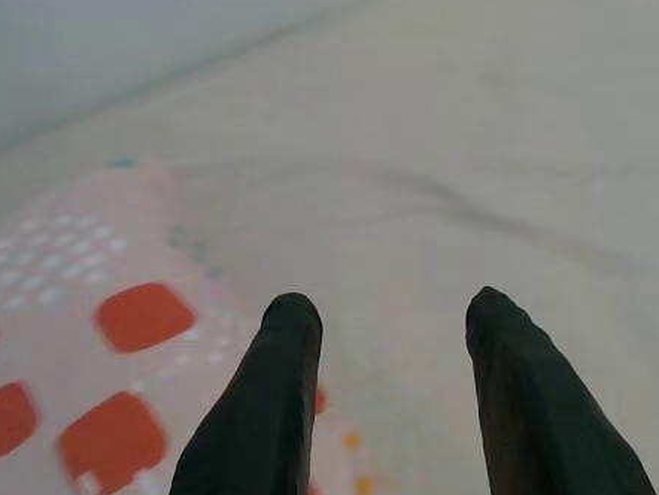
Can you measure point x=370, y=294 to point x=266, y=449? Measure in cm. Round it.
47 centimeters
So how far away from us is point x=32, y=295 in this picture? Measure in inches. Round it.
16 inches
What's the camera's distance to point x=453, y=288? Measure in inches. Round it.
21 inches
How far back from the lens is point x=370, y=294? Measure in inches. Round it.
21 inches
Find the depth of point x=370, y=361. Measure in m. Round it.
0.49 meters
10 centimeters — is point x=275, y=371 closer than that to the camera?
Yes
